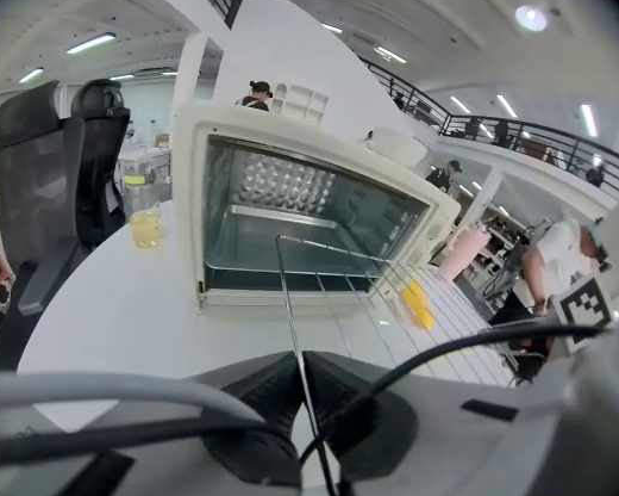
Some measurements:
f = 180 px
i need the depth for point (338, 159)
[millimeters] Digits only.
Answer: 175
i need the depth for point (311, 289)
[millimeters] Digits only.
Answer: 330
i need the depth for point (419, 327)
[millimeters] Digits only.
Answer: 367
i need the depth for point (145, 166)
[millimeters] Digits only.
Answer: 228
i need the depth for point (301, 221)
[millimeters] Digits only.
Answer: 447
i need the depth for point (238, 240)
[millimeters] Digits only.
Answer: 302
